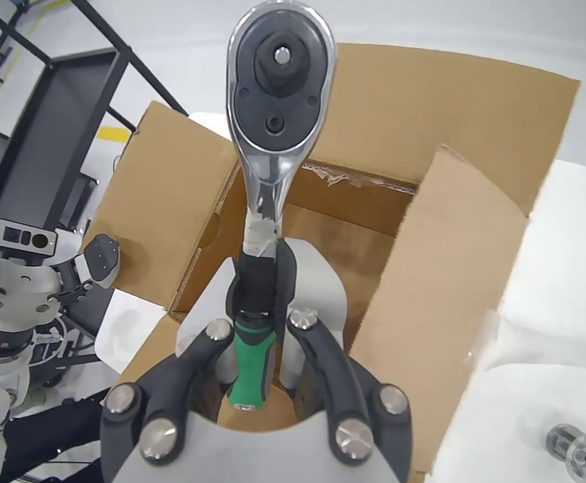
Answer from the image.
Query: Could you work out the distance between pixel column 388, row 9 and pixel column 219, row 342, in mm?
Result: approximately 1697 millimetres
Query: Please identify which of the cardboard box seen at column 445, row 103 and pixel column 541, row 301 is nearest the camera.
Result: the cardboard box seen at column 445, row 103
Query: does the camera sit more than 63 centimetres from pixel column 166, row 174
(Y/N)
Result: N
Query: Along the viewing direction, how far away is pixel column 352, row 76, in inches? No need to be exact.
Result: approximately 11 inches
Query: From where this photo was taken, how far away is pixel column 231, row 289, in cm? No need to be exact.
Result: approximately 10 centimetres
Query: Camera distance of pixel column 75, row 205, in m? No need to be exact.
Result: approximately 1.41 metres
